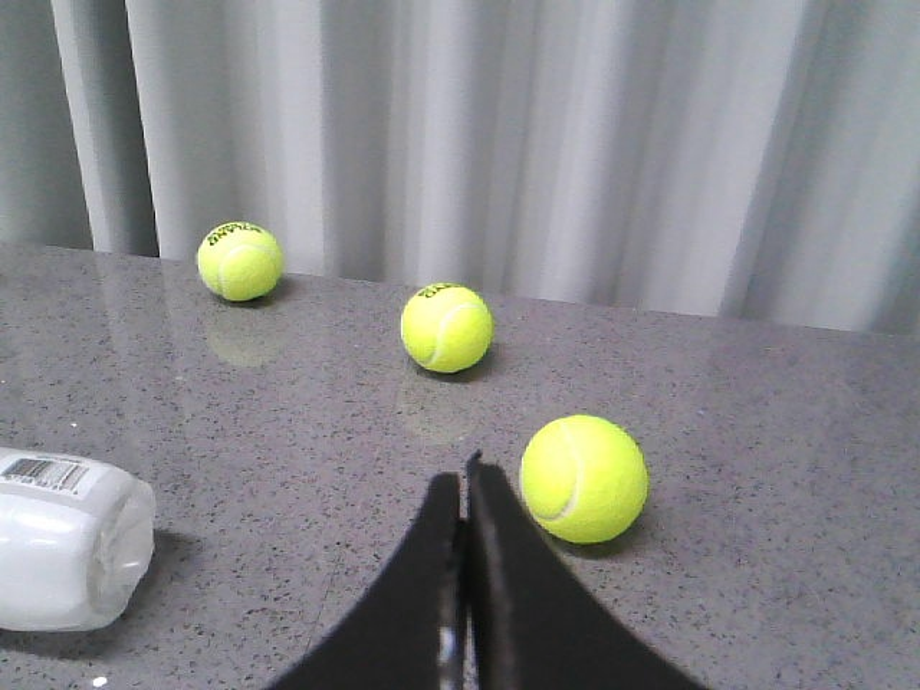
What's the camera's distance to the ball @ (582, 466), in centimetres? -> That's 35.5cm.
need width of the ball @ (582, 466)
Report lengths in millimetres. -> 65mm
